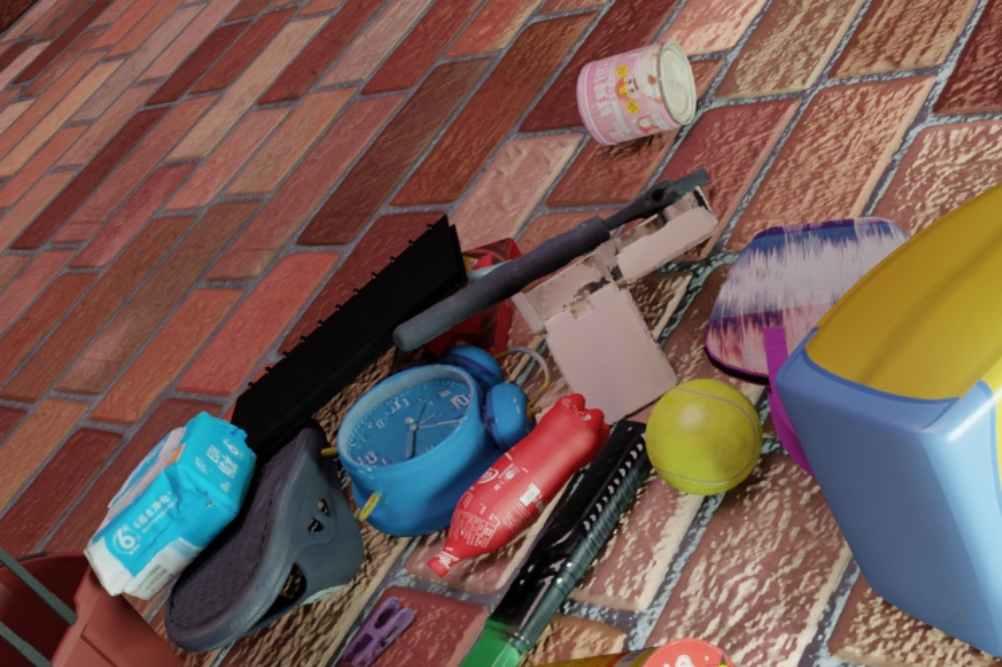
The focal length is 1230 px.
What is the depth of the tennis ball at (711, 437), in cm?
69.0
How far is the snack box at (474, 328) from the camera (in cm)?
94.0
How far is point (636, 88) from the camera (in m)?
0.949
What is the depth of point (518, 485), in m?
0.735
